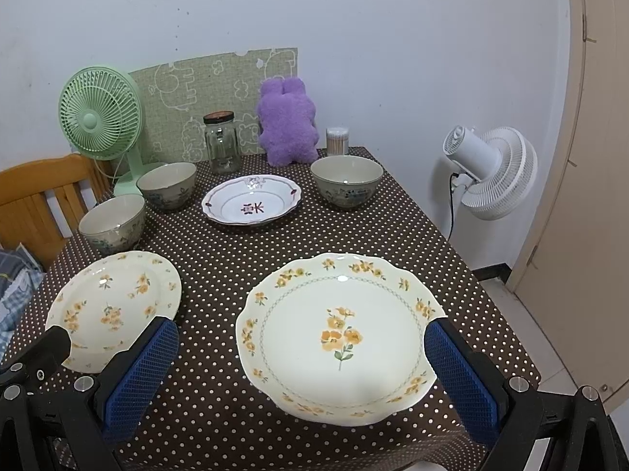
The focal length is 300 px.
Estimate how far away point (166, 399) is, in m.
0.243
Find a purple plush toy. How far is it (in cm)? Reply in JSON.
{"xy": [284, 108], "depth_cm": 63.7}
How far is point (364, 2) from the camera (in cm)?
56.9
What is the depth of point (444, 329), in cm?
9.6
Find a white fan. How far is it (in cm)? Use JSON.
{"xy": [499, 162], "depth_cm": 65.5}
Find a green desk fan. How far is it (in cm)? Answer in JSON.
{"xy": [100, 104], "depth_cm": 43.7}
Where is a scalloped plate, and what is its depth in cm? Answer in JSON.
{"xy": [330, 332], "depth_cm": 30.6}
